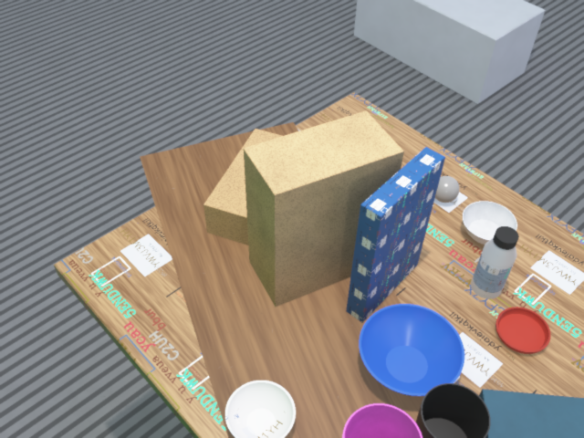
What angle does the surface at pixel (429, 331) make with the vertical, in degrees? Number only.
43

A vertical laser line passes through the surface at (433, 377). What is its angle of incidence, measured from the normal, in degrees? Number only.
43

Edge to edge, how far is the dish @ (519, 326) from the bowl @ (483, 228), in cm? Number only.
10.5

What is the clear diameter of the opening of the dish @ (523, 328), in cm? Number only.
6.6

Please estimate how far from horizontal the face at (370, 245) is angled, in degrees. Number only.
90

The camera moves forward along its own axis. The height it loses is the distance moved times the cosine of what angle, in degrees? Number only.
43

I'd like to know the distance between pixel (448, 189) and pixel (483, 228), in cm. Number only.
8.0

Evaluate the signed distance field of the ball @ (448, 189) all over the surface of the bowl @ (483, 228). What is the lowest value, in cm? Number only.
3.1

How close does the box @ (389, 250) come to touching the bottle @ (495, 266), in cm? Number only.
7.9

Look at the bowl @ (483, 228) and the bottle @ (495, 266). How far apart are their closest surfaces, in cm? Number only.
4.0

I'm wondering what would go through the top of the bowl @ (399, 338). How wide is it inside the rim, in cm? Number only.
12.4

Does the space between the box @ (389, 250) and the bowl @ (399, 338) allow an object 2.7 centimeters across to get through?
no

